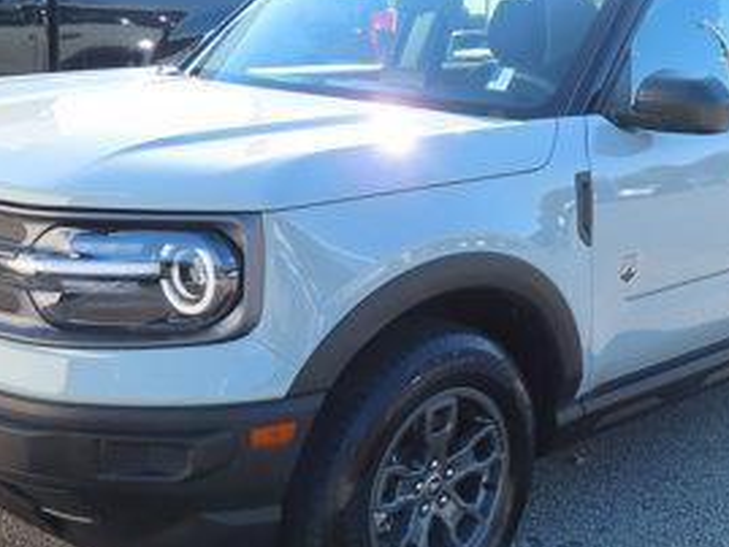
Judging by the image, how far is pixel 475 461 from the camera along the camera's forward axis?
3.31 meters

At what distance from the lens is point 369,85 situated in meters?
3.74

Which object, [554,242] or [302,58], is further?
[302,58]

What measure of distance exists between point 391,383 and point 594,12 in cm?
138

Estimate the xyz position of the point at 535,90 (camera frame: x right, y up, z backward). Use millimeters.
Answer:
(485, 517, -3495)

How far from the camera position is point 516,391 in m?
3.29

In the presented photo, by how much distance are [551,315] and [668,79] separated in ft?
2.36

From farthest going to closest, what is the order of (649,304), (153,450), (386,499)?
(649,304), (386,499), (153,450)

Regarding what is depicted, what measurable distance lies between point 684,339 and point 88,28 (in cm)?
455

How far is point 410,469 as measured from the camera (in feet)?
10.4

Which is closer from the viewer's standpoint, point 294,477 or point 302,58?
point 294,477

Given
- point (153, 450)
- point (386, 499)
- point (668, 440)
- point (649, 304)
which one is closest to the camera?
point (153, 450)

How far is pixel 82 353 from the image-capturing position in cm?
266

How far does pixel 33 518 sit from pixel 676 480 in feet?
7.72

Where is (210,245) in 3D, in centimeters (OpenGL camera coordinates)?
(-32, 6, -266)

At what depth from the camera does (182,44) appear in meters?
5.47

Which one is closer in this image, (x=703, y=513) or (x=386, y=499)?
(x=386, y=499)

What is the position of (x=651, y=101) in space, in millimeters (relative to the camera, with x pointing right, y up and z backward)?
(786, 471, -3346)

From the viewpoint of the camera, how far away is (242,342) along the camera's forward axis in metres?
2.68

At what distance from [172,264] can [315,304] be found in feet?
1.07

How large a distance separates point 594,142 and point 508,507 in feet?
3.42

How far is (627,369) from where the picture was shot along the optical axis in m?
3.72
